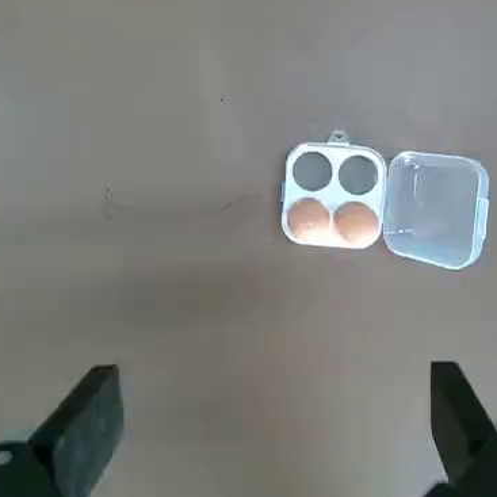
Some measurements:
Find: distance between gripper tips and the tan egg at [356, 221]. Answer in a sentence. The gap from the gripper tips to the tan egg at [356, 221] is around 0.367 m.
